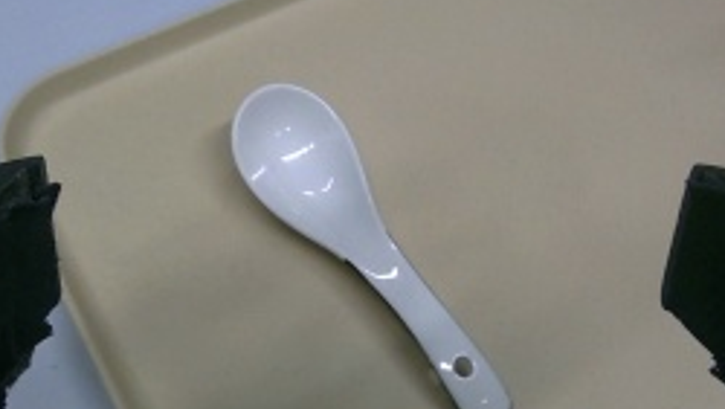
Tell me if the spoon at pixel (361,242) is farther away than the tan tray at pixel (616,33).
No.
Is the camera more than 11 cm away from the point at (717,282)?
No.
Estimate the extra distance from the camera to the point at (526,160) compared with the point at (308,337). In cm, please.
4.9 cm.
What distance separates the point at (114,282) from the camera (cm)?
20.8 cm.
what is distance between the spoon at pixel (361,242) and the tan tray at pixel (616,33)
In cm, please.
17.2 cm.
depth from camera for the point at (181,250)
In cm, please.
21.8 cm.
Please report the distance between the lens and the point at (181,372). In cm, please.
19.8 cm.
